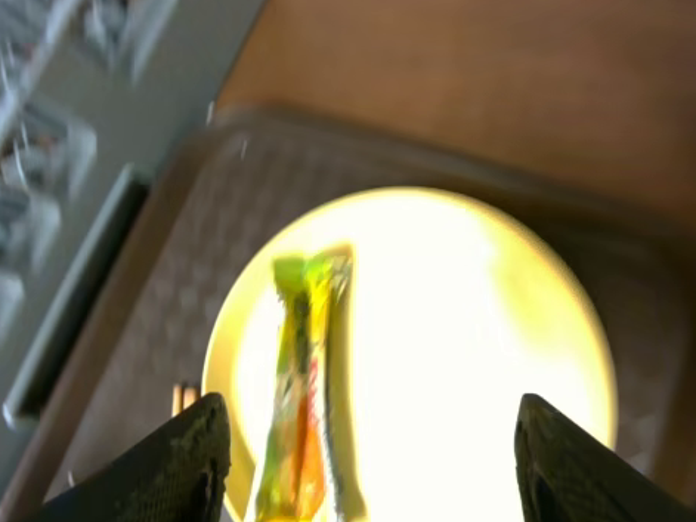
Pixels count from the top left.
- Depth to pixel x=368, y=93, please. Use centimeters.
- 28 centimeters
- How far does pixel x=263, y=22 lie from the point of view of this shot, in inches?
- 12 inches
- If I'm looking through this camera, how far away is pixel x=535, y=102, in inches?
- 10 inches
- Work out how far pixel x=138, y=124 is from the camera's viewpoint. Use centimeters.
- 26 centimeters
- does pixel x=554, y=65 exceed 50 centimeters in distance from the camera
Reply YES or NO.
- NO
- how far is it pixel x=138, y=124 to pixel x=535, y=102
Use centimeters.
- 21 centimeters
